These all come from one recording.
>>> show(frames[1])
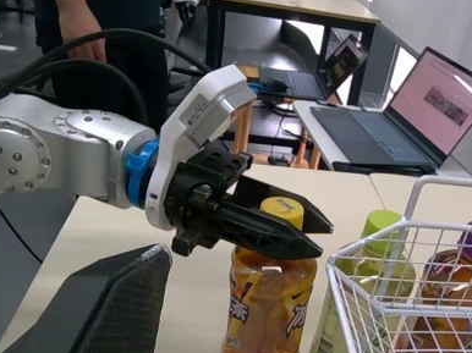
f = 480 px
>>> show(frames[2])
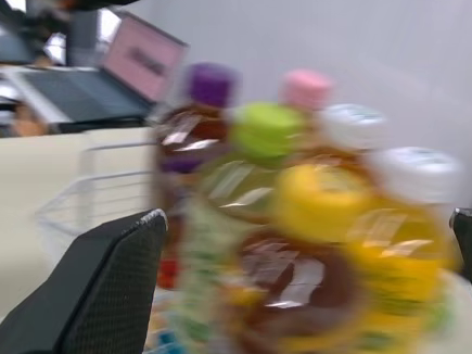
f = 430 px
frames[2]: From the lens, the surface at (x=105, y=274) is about 7.0 cm away.
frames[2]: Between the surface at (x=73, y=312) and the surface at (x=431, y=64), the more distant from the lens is the surface at (x=431, y=64).
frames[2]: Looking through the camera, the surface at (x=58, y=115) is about 107.4 cm away.
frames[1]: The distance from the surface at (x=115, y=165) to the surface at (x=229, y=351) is 16.1 cm.
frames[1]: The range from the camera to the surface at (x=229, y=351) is 35.9 cm.
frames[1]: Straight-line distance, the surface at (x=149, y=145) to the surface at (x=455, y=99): 95.5 cm.
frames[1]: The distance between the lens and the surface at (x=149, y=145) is 33.6 cm.
